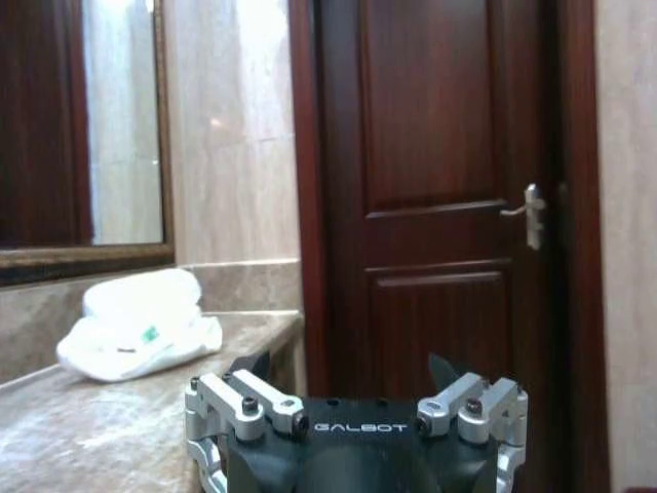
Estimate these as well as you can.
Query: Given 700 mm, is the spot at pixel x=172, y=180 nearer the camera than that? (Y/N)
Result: N
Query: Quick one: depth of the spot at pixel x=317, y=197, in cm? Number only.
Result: 102.6
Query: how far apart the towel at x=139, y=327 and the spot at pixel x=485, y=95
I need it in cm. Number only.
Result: 103.8
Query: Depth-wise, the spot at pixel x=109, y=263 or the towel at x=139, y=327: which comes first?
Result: towel at x=139, y=327
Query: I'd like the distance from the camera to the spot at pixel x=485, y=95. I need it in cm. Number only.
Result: 102.9
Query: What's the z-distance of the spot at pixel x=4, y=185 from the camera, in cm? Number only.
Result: 136.6
